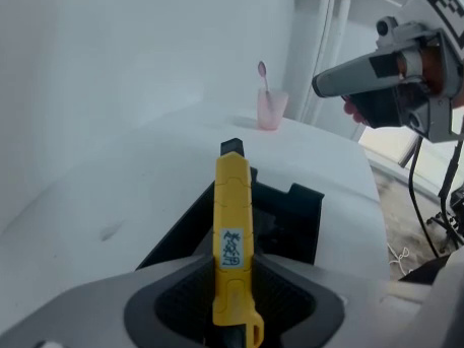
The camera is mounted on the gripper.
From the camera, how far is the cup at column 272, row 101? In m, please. 0.349 m.
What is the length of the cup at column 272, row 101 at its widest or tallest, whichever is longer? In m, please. 0.102 m.
